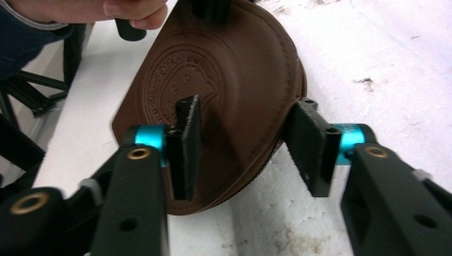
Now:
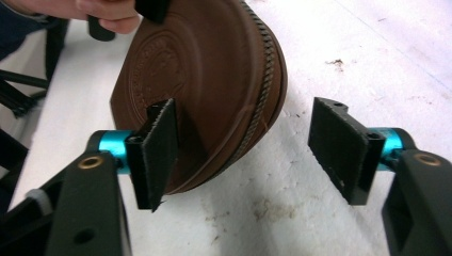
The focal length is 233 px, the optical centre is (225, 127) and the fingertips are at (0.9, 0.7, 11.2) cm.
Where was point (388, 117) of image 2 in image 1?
[426, 145]
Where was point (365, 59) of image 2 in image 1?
[397, 79]
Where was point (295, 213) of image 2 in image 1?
[321, 248]
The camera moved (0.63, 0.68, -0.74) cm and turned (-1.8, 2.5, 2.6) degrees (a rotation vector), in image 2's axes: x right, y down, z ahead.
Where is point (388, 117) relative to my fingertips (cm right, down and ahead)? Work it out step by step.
In image 1: (426, 145)
Lens distortion: small
With the camera's turn undone = (426, 145) rotated by (1.8, -2.5, -2.6) degrees = (409, 129)
Parallax in x = 409 - 388 = 21 px
Pixels from centre = 409 - 225 = 184 px
Depth = (focal length * move right - pixels from centre * move ahead) / parallax = (233 * 0.63 - 184 * (-0.74)) / 21 = (146.79 - (-136.16)) / 21 = 282.95 / 21 = 13.5 cm
Right of the camera ≈ 9.6 cm
Down from the camera ≈ -0.6 cm
From the fingertips = (right, down, depth) - fingertips = (9.6, -0.6, 13.5) - (0.9, 0.7, 11.2) = (8.7, -1.3, 2.3) cm
Is that point where the fingertips would close? no
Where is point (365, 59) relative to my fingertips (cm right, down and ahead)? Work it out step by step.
In image 1: (397, 79)
Lens distortion: small
With the camera's turn undone = (397, 79) rotated by (1.8, -2.5, -2.6) degrees = (381, 66)
Parallax in x = 381 - 365 = 16 px
Pixels from centre = 381 - 225 = 156 px
Depth = (focal length * move right - pixels from centre * move ahead) / parallax = (233 * 0.63 - 156 * (-0.74)) / 16 = (146.79 - (-115.44)) / 16 = 262.23 / 16 = 16.4 cm
Right of the camera = (x - centre x) * depth / focal length = (365 - 225) * 16.4 / 233 = 9.9 cm
Down from the camera = (y - centre y) * depth / focal length = (59 - 127) * 16.4 / 233 = -4.8 cm
From the fingertips = (right, down, depth) - fingertips = (9.9, -4.8, 16.4) - (0.9, 0.7, 11.2) = (9.0, -5.5, 5.2) cm
Is that point where the fingertips would close? no
